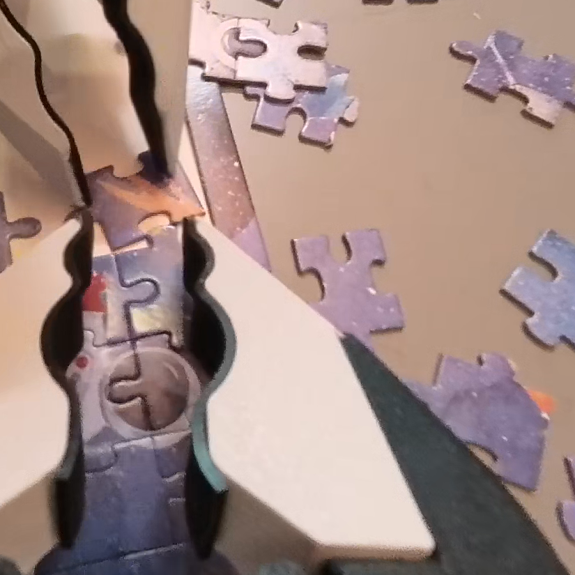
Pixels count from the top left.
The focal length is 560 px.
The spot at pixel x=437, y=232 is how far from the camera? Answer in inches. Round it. The spot at pixel x=437, y=232 sits about 8 in away.
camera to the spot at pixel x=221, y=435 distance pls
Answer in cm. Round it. Maybe 8 cm.
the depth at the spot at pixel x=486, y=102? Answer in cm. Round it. The depth is 21 cm.
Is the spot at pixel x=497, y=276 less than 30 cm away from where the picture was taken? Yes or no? Yes
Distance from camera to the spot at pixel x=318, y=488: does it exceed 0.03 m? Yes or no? Yes
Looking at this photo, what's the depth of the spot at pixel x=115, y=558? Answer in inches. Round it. It's about 6 in away.
